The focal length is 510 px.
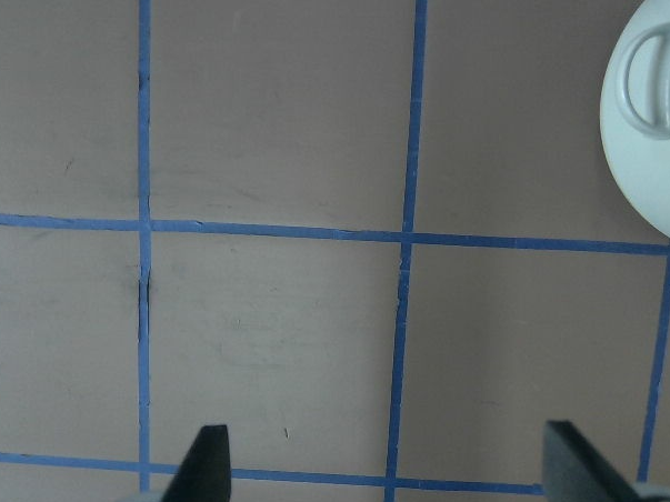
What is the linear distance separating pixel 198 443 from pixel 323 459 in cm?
39.6

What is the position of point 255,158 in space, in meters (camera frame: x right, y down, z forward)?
(-0.072, -0.083, 0.463)

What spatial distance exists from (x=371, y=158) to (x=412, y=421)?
0.251 m

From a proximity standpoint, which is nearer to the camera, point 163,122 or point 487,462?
point 163,122

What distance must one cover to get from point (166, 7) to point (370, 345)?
35.3 cm

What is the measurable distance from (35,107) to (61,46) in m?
0.060

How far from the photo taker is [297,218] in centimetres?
46.8

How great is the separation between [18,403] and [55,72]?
12.46 inches

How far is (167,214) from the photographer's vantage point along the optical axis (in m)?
0.473

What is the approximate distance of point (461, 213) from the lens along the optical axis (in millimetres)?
461

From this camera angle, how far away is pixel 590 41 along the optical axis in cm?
43.7

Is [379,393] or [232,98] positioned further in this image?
[379,393]

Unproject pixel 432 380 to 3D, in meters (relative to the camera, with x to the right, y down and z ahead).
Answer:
(0.092, 0.122, 0.483)

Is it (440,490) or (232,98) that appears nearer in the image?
(232,98)

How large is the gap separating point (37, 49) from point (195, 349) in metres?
0.304

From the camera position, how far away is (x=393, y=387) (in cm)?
48.6

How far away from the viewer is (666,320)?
46.7 cm

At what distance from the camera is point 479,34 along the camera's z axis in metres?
0.440

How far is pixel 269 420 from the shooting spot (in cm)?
49.5

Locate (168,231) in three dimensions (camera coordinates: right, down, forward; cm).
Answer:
(-15.3, -1.8, 47.5)

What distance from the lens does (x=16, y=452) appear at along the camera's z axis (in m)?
0.511
